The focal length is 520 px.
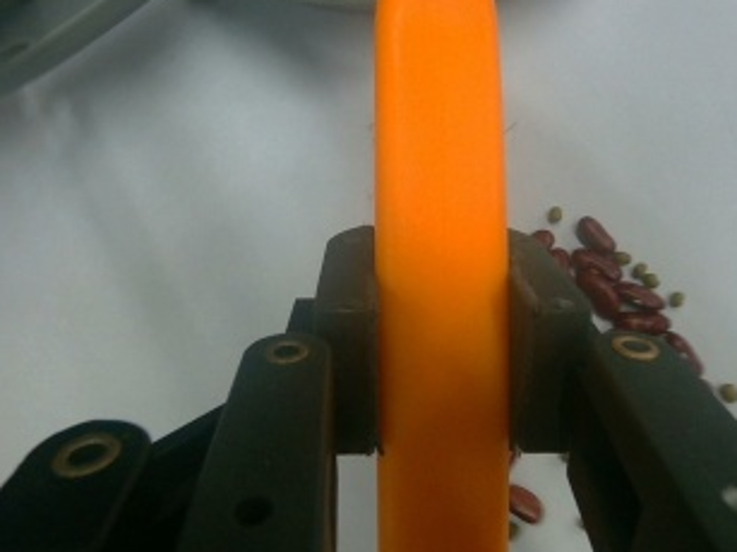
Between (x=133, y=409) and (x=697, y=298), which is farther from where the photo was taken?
(x=133, y=409)

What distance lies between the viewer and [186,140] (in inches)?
8.08

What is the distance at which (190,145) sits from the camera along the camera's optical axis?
0.204 metres

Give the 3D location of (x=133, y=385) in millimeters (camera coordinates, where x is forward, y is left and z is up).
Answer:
(186, 82, -38)

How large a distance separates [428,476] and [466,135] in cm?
4.8

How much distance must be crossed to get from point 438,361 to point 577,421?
0.020 m

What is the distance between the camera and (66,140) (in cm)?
21.4

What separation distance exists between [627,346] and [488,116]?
37 millimetres

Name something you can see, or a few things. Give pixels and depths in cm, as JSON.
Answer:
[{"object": "beans", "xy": [613, 282], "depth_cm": 16.6}]

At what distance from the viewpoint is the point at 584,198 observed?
0.573 ft

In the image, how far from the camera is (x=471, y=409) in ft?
0.237

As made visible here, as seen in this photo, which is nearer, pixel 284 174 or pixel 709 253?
pixel 709 253

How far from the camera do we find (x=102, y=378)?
18.9 cm

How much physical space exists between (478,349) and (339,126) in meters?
0.143

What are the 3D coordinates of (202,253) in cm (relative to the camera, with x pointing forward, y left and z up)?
(19.3, 6.0, 0.8)

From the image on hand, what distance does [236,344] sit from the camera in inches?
7.23

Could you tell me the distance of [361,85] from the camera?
0.198 metres

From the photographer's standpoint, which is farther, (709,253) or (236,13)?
(236,13)
